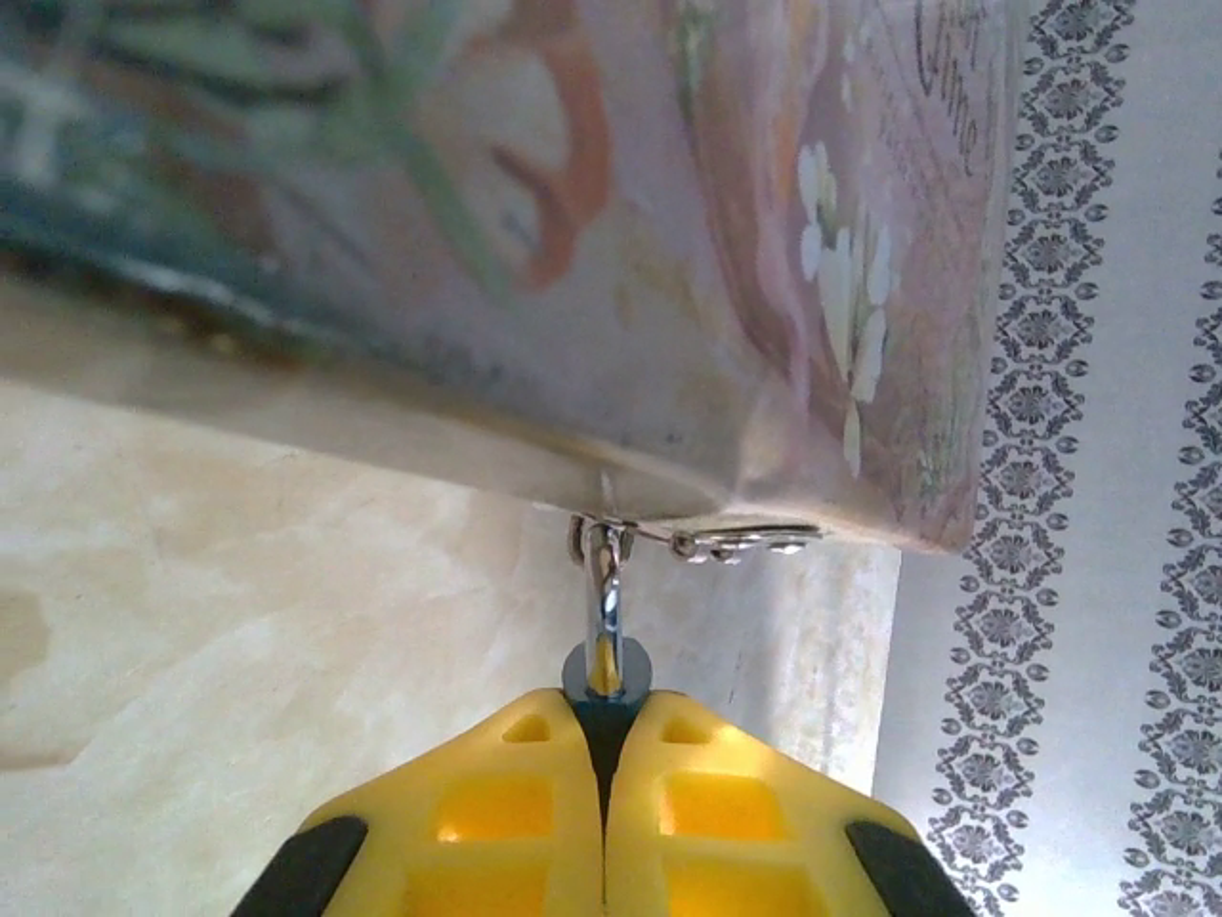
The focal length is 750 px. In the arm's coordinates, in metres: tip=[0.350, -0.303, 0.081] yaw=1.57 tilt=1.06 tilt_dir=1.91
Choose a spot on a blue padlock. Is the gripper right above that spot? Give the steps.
Blue padlock: at (606, 671)
Going straight down, the gripper lands at: (282, 637)
Gap right in the image ≈ -0.001 m
Gap up in the image ≈ 0.010 m (as if seen from straight overhead; perspective puts the point's pixel below the landing spot)
Image right, in the arm's axes = (cos(yaw), sin(yaw)) = (cos(1.57), sin(1.57)) = (0.001, 1.000)
Image up, in the arm's axes = (-sin(yaw), cos(yaw)) = (-1.000, 0.001)
Move = gap right * image right + gap up * image up = -0.001 * (0.001, 1.000) + 0.010 * (-1.000, 0.001) = (-0.010, -0.001) m
Goal = tip + move = (0.350, -0.303) + (-0.010, -0.001) = (0.340, -0.304) m
Distance to move = sqrt((-0.010)^2 + (-0.001)^2) = 0.010 m
Lined up (within 0.02 m)? 0.010 < 0.02, so yes
